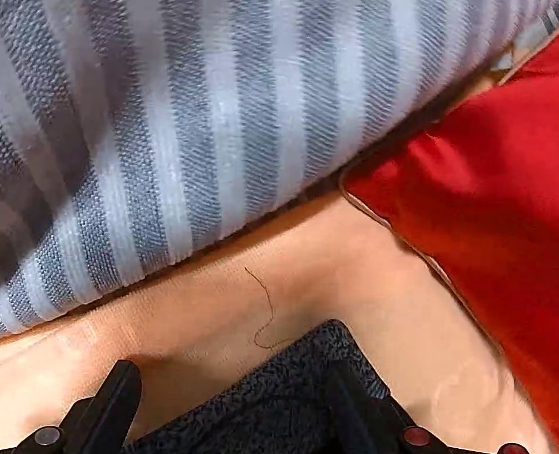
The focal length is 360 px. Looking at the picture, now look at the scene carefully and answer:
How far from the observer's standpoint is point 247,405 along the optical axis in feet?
0.36

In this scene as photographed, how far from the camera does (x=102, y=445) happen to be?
6.6 cm

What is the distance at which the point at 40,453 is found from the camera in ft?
0.17

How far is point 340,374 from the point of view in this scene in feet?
0.32

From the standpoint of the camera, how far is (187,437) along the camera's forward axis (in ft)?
0.33

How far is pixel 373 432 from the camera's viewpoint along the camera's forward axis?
7.3cm

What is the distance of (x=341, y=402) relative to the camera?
90mm

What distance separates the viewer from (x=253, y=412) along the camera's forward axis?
108 millimetres
